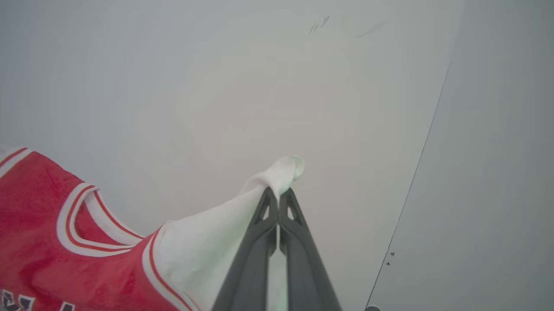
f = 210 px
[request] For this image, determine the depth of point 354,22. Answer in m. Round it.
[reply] approximately 0.38 m
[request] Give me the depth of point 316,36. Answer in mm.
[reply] approximately 390 mm
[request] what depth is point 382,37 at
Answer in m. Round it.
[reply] approximately 0.37 m
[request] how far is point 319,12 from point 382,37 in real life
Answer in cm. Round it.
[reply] approximately 12 cm
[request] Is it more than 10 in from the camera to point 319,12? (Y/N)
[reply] Y
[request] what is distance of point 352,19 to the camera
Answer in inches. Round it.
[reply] approximately 15 in
